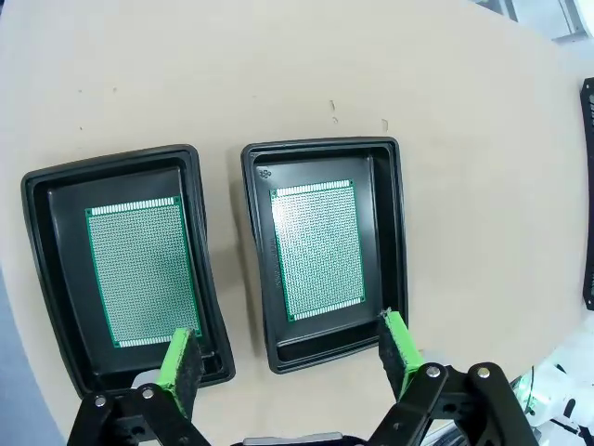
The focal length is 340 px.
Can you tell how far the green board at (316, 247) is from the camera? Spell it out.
Three hundred one millimetres.
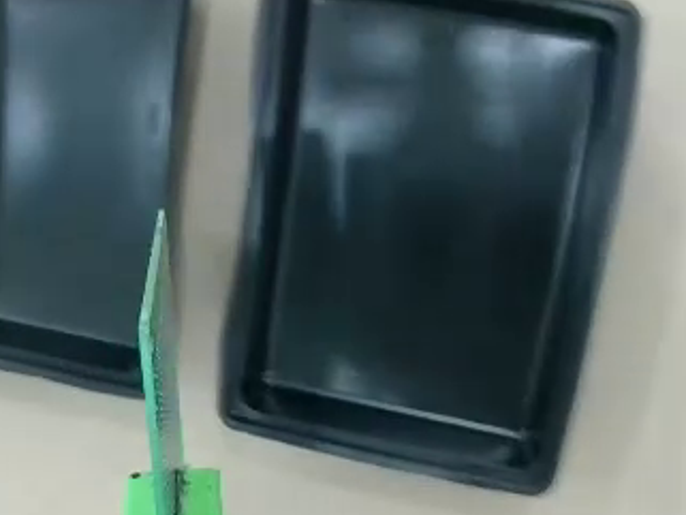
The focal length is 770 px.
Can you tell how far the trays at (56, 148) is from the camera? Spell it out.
Three hundred twenty-eight millimetres.
